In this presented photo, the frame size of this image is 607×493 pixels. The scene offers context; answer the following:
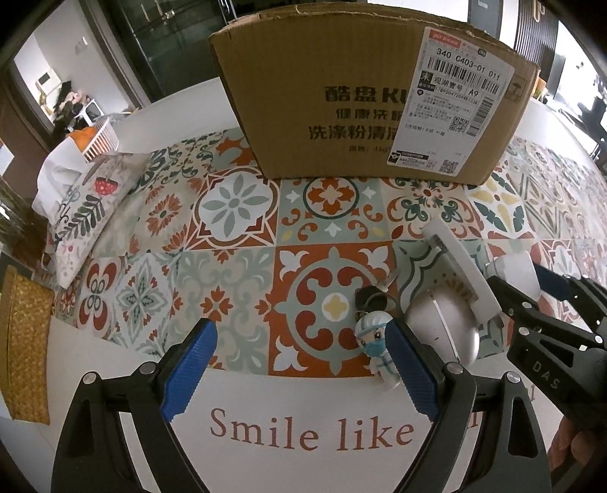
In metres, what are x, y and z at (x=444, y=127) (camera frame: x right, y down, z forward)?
(0.111, -0.100, 0.134)

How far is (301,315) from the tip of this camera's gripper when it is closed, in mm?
33

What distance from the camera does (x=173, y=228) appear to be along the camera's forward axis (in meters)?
0.217

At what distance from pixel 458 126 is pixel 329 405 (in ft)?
0.739

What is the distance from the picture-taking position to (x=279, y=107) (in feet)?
0.466

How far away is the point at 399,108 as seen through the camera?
12.9 centimetres

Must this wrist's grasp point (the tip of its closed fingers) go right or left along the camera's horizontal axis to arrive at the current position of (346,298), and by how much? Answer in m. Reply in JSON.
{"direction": "right", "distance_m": 0.033}

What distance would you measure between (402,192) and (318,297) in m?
0.124

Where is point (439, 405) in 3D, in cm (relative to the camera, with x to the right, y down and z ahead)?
(4.5, 4.8, 5.5)

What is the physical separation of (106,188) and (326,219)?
0.293 meters

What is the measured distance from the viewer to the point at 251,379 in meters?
0.148

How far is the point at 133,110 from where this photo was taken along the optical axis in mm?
1098

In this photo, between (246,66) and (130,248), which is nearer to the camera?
(246,66)

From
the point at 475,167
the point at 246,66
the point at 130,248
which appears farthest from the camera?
the point at 130,248

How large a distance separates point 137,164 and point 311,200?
0.861ft

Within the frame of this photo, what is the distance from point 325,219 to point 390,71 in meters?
0.129

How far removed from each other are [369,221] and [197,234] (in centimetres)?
15.9

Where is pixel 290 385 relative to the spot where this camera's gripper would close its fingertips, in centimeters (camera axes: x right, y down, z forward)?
(-0.7, 5.3, 1.2)

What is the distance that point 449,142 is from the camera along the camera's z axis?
0.146 meters

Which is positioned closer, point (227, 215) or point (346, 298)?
point (346, 298)

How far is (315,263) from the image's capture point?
0.586ft

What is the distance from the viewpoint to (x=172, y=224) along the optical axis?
0.219 m

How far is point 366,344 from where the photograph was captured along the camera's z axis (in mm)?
127

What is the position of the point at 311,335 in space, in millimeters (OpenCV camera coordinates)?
(7, 54, 156)

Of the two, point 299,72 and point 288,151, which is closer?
point 299,72

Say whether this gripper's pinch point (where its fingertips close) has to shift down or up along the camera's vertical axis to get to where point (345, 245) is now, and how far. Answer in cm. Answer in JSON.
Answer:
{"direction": "up", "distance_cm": 4.4}

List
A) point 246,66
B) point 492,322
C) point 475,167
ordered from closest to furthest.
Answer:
point 246,66, point 492,322, point 475,167
